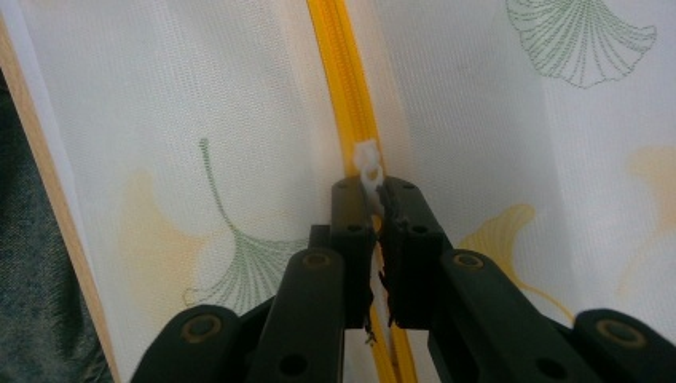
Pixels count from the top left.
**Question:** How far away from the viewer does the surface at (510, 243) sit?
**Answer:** 129 millimetres

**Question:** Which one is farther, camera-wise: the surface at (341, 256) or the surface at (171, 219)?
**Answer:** the surface at (171, 219)

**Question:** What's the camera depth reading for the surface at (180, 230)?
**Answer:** 119 millimetres

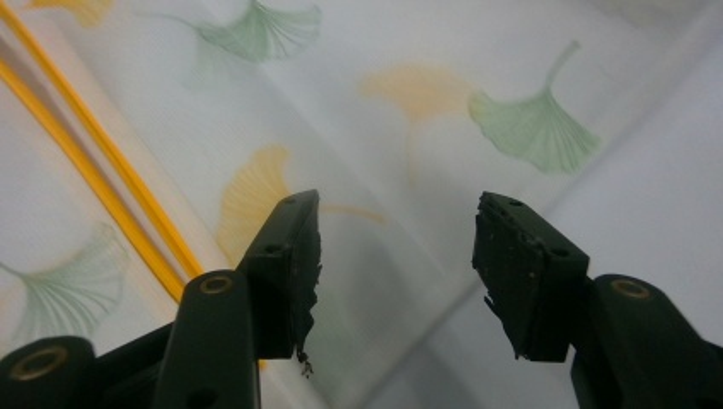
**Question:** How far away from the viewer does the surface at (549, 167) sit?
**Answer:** 163 millimetres

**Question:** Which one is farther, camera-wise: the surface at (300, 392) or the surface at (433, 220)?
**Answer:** the surface at (433, 220)

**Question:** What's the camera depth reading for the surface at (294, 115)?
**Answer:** 161 millimetres

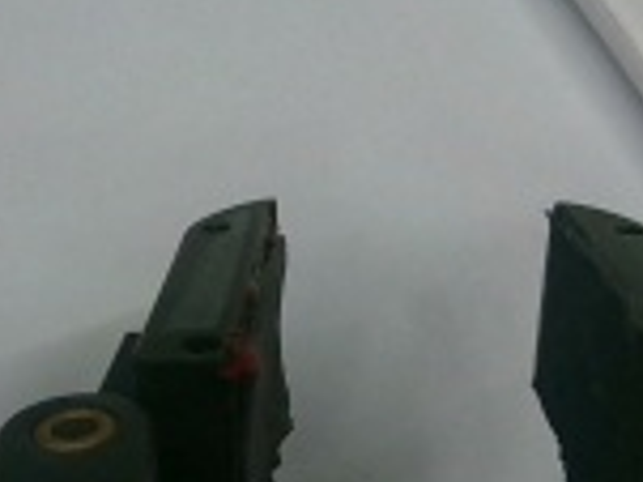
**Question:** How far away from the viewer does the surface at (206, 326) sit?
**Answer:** 80 millimetres

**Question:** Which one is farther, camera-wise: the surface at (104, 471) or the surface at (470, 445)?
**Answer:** the surface at (470, 445)

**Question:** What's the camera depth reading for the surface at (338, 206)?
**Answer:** 152 millimetres

